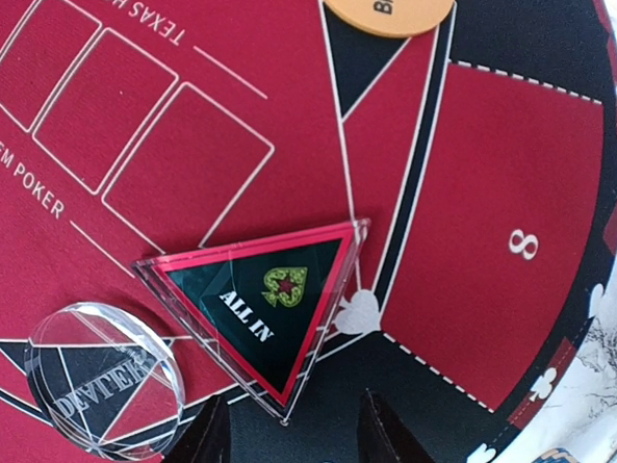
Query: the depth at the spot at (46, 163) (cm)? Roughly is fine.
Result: 10 centimetres.
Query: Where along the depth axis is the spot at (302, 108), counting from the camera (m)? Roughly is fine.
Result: 0.10 metres.
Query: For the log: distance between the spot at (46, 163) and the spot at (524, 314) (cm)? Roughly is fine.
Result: 18 centimetres.
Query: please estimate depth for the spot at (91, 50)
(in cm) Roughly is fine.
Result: 9 centimetres.
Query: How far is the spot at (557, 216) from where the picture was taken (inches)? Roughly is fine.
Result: 4 inches.
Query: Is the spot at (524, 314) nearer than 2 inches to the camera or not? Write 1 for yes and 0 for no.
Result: 0
